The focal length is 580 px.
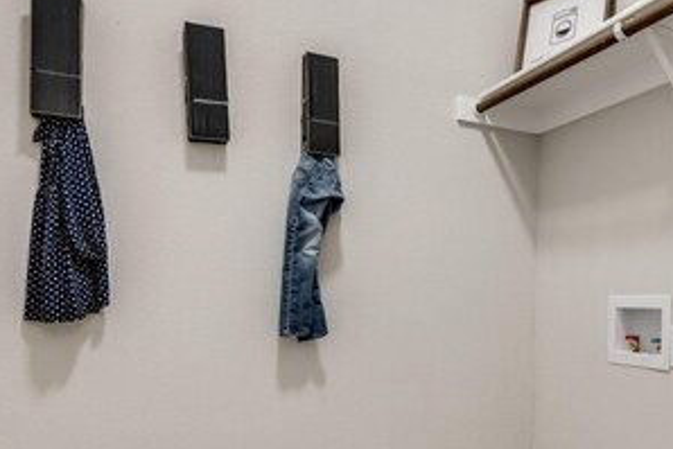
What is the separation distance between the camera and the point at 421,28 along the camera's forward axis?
2119 millimetres

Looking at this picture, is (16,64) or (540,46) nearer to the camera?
(16,64)

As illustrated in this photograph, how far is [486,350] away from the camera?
2095mm

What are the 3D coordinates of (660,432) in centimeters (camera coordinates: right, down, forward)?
(99, 64, 153)

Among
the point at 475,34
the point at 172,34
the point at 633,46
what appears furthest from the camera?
the point at 475,34

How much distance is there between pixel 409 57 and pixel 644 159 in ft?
2.92

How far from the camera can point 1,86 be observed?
1.72m

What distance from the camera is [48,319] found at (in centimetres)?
164

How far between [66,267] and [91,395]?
0.35 m

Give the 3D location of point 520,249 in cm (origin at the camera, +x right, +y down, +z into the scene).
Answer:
(74, 10, 218)

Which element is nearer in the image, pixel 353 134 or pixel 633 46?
pixel 633 46

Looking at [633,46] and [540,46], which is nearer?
[633,46]

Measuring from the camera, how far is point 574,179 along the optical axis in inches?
79.4

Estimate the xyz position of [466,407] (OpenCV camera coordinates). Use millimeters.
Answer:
(492, 686, 2045)

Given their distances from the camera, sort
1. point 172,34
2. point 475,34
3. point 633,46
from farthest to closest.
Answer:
point 475,34 > point 172,34 > point 633,46

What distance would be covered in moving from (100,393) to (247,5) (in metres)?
1.19

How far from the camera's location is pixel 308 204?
6.10 feet

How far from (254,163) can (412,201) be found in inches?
21.1

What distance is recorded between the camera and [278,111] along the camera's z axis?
1928 millimetres

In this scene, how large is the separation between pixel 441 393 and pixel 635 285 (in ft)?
2.61

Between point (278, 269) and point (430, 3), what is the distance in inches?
43.3

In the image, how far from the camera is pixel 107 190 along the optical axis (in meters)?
1.76

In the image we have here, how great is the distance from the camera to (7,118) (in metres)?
1.71
